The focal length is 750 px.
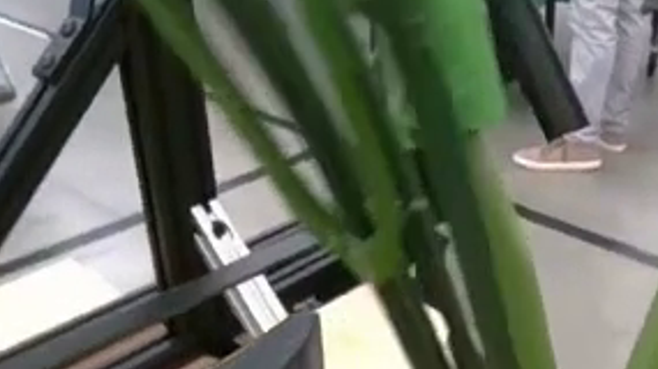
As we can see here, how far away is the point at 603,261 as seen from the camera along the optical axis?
2.03m

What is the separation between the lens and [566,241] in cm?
214.2

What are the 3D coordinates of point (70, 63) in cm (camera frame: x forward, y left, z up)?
(39.0, 12.6, 6.0)

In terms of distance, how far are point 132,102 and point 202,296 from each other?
12.0cm

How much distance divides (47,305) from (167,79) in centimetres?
22.7

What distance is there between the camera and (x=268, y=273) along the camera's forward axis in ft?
1.61

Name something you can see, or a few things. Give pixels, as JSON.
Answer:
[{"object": "green stems", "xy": [462, 241]}]

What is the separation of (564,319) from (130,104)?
1589mm

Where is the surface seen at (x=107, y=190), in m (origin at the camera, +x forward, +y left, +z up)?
(2.458, 0.687, -0.020)

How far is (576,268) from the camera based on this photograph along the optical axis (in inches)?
78.90

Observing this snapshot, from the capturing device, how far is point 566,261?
2.04m

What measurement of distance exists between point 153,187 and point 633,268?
1.81 m

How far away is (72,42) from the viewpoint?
38.9 centimetres

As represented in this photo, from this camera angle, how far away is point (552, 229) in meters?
2.20

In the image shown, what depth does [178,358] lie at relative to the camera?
0.47m
